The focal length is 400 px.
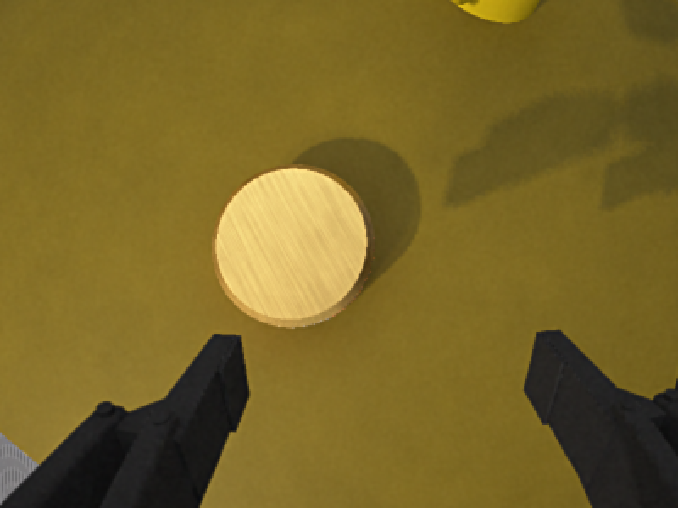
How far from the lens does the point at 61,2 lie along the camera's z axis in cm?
27.5

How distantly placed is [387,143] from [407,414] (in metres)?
0.164

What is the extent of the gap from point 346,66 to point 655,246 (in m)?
0.255

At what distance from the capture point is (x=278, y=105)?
9.66 inches

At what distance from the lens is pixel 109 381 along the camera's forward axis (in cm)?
22.4

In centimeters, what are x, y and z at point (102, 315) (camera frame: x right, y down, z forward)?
(-15.7, 4.1, 23.0)

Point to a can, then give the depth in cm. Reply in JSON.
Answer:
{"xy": [294, 246], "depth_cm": 19.6}

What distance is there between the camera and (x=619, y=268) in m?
0.222

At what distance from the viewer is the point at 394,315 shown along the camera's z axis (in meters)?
0.224

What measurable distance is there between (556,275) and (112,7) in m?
0.415

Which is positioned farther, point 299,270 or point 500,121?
point 500,121

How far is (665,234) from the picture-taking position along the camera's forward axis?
0.734 feet

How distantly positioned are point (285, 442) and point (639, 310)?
24.9cm

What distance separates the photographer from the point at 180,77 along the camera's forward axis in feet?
0.827

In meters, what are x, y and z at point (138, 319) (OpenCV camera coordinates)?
(-0.128, 0.041, 0.229)

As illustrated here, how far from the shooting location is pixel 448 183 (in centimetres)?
23.4
